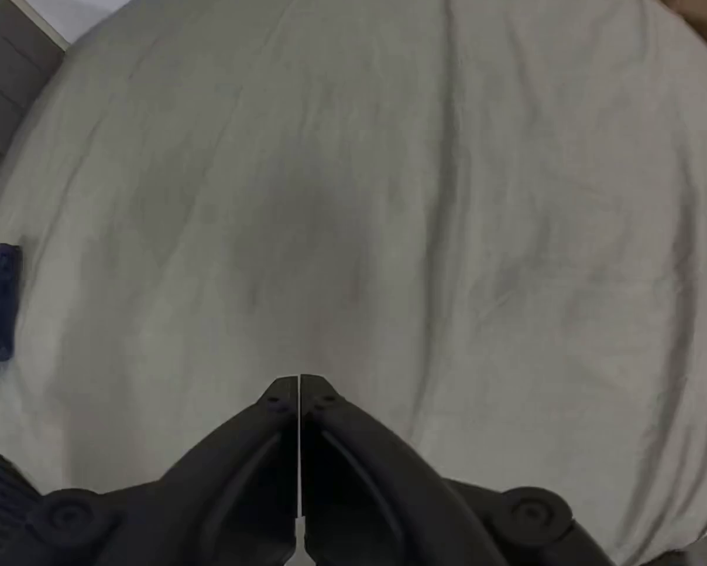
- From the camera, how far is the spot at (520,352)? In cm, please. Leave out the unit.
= 19.9
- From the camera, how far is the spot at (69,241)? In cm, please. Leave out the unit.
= 30.9
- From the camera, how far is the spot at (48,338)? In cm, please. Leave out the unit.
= 27.4
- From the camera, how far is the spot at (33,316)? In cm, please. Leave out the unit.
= 29.1
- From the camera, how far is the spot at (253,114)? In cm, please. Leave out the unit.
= 29.3
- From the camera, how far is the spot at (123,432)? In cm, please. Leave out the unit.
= 22.8
